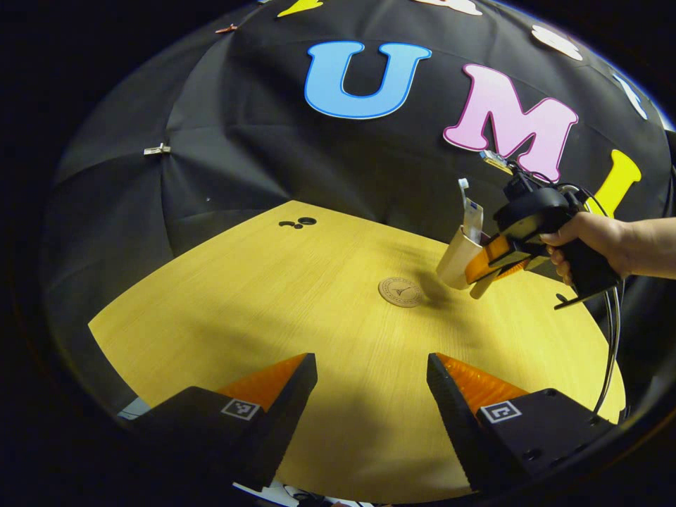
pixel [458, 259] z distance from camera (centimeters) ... 32.7
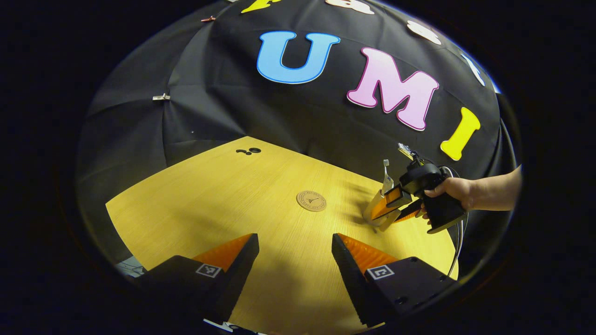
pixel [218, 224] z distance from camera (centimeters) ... 26.4
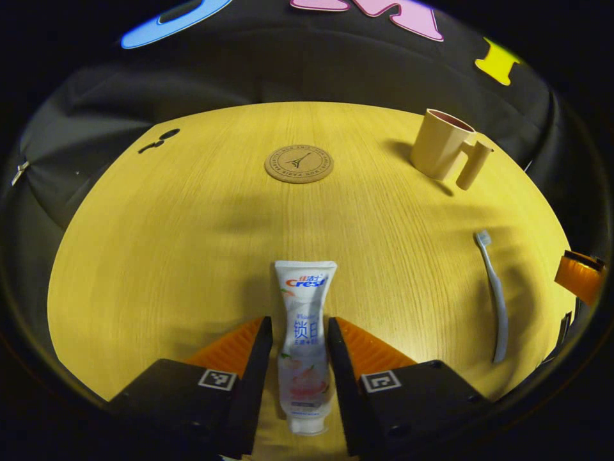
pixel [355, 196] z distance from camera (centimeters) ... 22.8
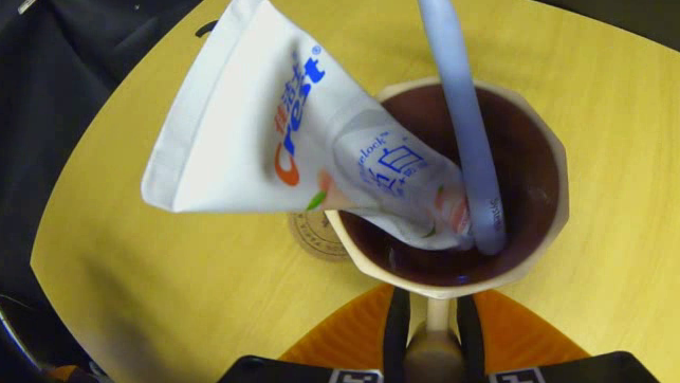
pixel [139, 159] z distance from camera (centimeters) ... 35.7
